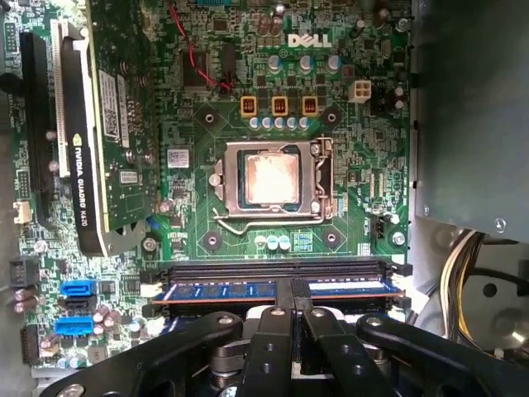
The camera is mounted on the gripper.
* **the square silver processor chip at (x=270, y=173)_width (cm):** 3.2
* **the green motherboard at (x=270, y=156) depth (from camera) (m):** 0.197
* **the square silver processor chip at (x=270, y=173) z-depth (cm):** 19.8
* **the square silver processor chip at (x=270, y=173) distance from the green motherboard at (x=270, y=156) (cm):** 1.0
